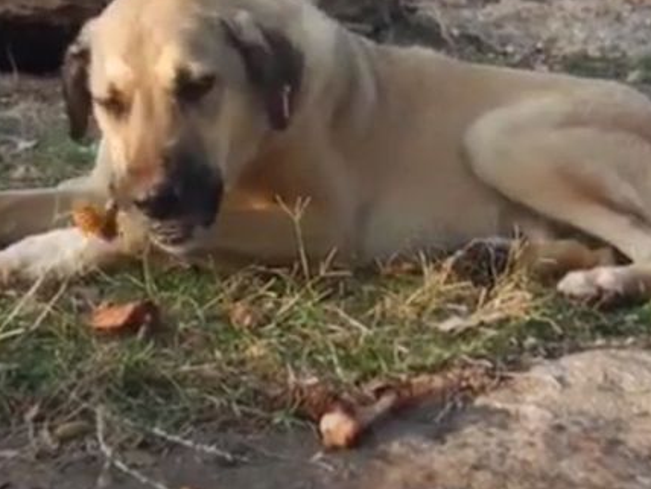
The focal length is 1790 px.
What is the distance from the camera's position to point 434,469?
3.47m

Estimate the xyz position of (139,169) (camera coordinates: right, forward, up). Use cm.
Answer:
(-46, 441, 18)

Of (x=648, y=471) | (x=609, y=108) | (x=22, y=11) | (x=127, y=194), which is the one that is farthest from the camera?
(x=22, y=11)

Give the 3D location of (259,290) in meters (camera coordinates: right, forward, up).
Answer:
(-0.17, 4.60, -0.12)

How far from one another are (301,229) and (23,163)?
1.49 meters

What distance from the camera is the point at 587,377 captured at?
392cm

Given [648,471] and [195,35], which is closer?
[648,471]

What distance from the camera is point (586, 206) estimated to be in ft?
17.1

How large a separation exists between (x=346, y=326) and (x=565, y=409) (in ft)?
2.42

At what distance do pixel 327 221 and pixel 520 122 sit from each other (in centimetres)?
74

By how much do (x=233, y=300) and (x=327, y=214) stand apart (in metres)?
0.58

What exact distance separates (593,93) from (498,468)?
2237 mm

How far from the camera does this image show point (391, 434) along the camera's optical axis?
3661 mm

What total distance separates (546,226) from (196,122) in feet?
4.15

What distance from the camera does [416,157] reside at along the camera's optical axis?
17.5 ft

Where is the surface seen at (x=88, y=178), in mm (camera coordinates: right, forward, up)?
(-699, 5268, 193)

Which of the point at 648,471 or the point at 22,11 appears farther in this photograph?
the point at 22,11

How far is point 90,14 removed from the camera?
714cm

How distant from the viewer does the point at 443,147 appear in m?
5.36

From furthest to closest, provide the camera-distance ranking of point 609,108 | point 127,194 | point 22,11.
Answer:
point 22,11 → point 609,108 → point 127,194

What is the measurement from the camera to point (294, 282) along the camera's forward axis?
468cm

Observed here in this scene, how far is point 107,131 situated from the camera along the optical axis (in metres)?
4.68

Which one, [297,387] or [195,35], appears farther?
[195,35]
